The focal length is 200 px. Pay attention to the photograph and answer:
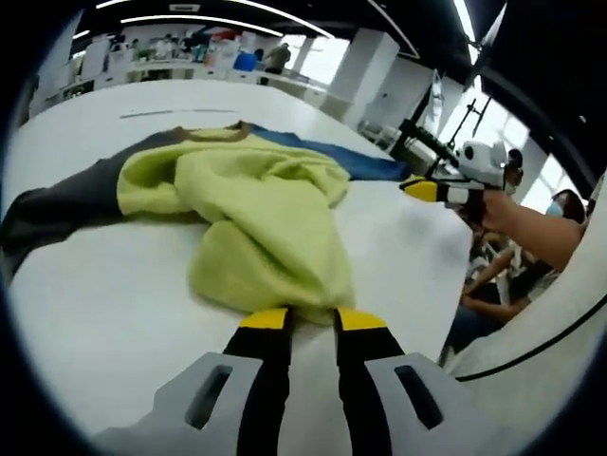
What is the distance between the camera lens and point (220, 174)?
0.481 feet

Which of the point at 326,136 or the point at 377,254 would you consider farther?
the point at 326,136

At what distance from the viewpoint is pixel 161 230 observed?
0.128 metres

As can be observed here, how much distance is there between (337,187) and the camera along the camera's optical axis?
10.77 inches

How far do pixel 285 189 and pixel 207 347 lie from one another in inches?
5.86

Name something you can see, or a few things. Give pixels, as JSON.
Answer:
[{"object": "white table", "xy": [105, 304]}]

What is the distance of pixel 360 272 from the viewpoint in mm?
182

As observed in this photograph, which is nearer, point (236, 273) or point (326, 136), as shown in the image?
point (236, 273)

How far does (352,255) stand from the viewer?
19.4cm

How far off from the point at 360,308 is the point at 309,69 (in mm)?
5766

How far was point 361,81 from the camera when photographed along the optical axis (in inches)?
125.79

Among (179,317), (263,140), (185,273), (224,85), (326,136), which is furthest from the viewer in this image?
(224,85)

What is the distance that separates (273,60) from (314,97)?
2.053 m

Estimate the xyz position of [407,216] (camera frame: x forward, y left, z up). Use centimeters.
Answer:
(31.6, -16.2, 1.3)

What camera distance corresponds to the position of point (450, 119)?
301.2cm

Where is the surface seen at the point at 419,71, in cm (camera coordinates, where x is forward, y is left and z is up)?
(304.0, -239.7, 337.9)

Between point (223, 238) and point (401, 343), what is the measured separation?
159mm

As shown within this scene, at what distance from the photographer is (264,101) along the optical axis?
0.586 metres
